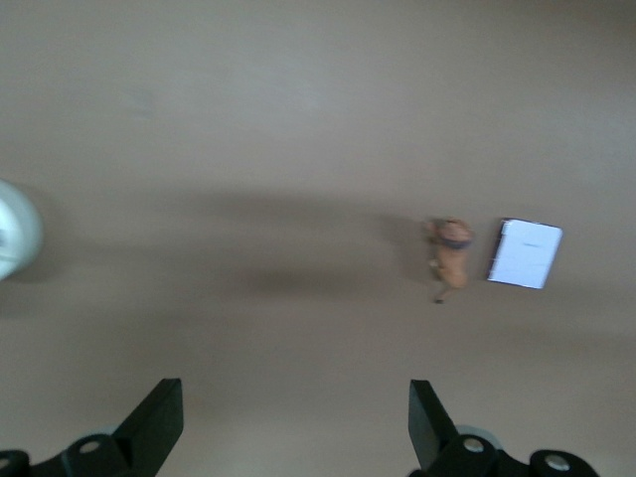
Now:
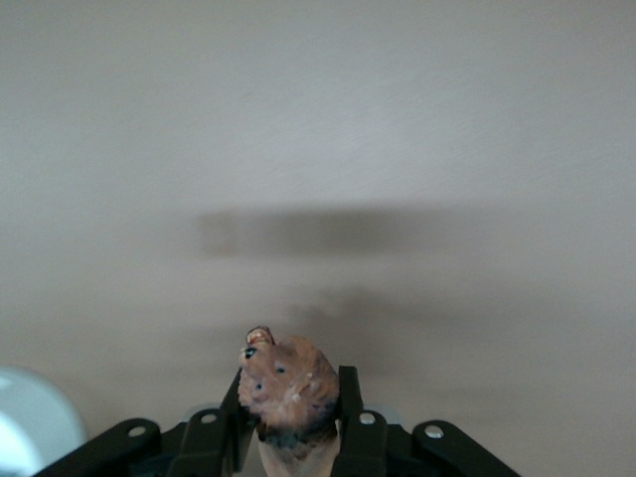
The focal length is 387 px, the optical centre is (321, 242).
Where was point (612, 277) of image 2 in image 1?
[357, 158]
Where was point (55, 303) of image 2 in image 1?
[24, 137]
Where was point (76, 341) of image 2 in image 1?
[38, 164]
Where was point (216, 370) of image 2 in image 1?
[132, 190]
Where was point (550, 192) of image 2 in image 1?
[327, 107]
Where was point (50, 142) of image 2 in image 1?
[26, 28]
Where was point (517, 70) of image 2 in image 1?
[314, 37]
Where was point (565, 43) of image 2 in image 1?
[339, 27]
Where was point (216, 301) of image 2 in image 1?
[135, 147]
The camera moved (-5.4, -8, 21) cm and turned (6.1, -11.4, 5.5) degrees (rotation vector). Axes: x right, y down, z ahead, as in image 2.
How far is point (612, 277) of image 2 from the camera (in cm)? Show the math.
Match in image 1: (357, 158)
Lens distortion: small
Corrected for the turn = (357, 158) rotated by (-6.1, 11.4, -5.5) degrees = (429, 191)
Disparity in x = 429 - 612 = -183 px
Pixels from centre = 429 - 321 = 108 px
Depth = (focal length · move right - pixels from centre · move ahead) / disparity = (387 · (-5.4) - 108 · 21) / (-183) = (-2089.8 - 2268) / (-183) = -4357.8 / (-183) = 23.8 cm
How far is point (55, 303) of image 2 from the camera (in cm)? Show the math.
Match in image 1: (24, 137)
Lens distortion: small
Corrected for the turn = (24, 137) rotated by (-6.1, 11.4, -5.5) degrees = (130, 211)
Disparity in y = 211 - 303 = -92 px
Pixels from centre = 211 - 242 = -31 px
Depth = (focal length · move down - pixels from centre · move ahead) / disparity = (387 · (-8) - (-31) · 21) / (-92) = (-3096 - (-651)) / (-92) = -2445 / (-92) = 26.6 cm
